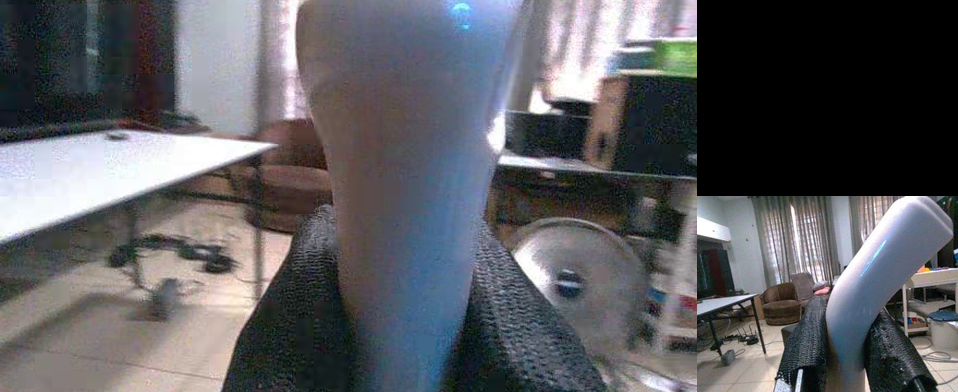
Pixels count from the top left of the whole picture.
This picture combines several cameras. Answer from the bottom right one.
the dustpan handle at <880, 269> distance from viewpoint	6.2 centimetres.
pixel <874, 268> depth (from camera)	6.2 centimetres.
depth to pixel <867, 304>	6.4 centimetres.
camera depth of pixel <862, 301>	6.4 centimetres.
